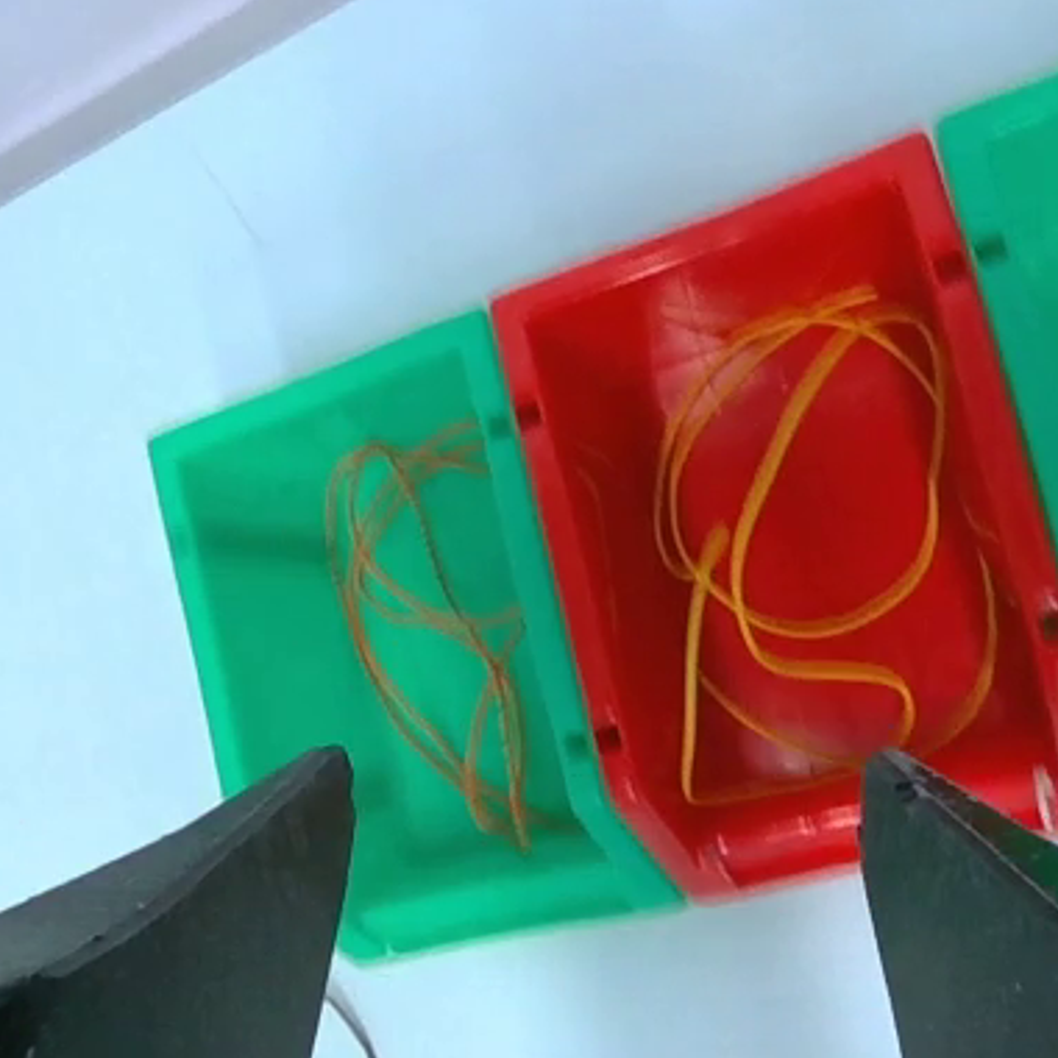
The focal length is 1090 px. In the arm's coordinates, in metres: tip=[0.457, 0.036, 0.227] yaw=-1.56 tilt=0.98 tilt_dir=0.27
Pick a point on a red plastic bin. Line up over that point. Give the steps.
Red plastic bin: pixel (608, 341)
Where the gripper would land: (840, 730)
Error right in the image ~ -0.057 m
Error up in the image ~ 0.113 m
Image right, in the arm's axes = (cos(yaw), sin(yaw)) = (cos(-1.56), sin(-1.56)) = (0.011, -1.000)
Image up, in the arm's axes = (-sin(yaw), cos(yaw)) = (1.000, 0.011)
Move = error right * image right + error up * image up = -0.057 * (0.011, -1.000) + 0.113 * (1.000, 0.011) = (0.112, 0.058) m
Target = tip + move = (0.457, 0.036) + (0.112, 0.058) = (0.569, 0.094) m
Distance to move = sqrt(0.112**2 + 0.058**2) = 0.126 m
Lined up before moving (within 0.02 m)? 0.126 >= 0.02, so no
